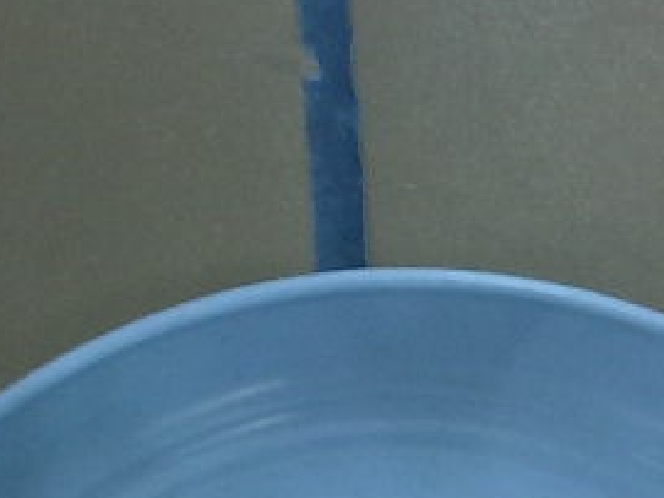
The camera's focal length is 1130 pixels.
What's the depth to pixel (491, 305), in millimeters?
169

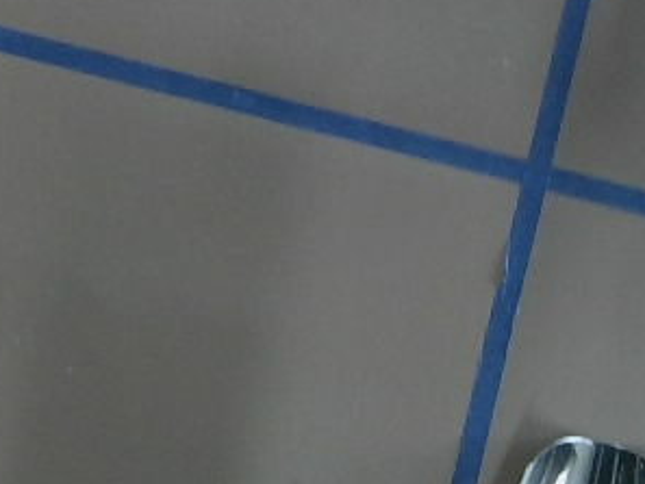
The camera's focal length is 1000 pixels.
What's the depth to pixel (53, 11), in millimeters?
398

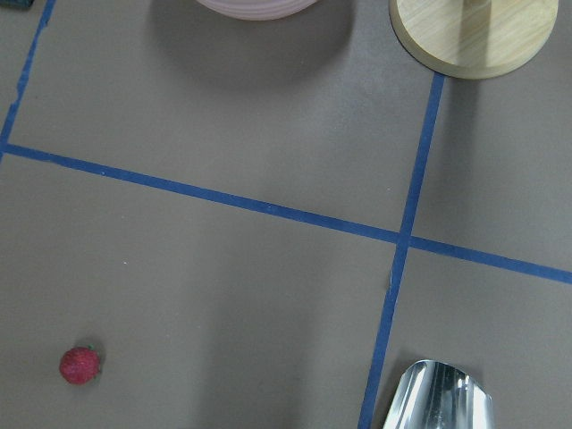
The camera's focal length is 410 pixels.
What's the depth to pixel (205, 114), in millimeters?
394

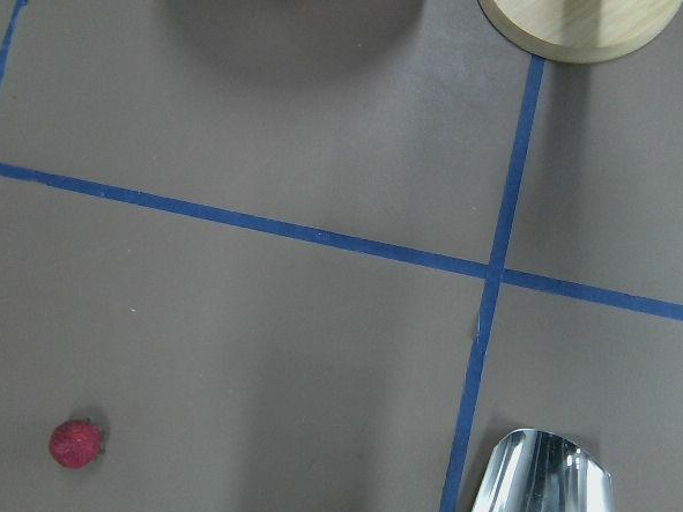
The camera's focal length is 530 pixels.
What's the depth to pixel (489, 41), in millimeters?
380

